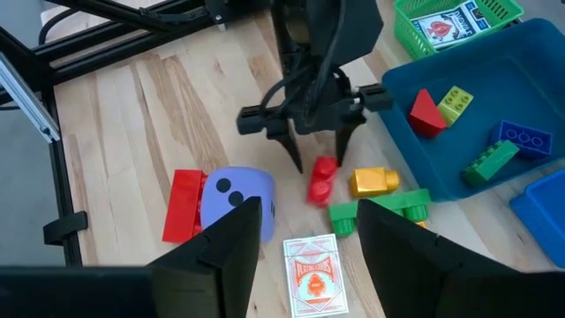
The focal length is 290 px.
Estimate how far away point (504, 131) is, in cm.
39.6
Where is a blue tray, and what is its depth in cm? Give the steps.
Position in the image: (505, 66)
Edge pixels: (461, 45), (509, 178)
Size in pixels = √((509 − 461)² + (178 − 45)²) = 141 px
Physical size ≈ 19.5 cm
Depth = focal length × physical size / size in pixels = 290 × 19.5 / 141 = 40.1 cm
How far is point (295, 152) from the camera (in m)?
0.369
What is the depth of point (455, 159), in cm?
40.1
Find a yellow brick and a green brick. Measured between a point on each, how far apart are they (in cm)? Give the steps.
Yellow brick: at (373, 181), depth ≈ 36.6 cm
Green brick: at (483, 168), depth ≈ 36.2 cm
Offset across the image ≈ 14.0 cm
Depth offset = 36.6 − 36.2 = 0.4 cm
Distance = √(offset across the image² + depth offset²) = √(14.0² + 0.4²) = 14.0 cm
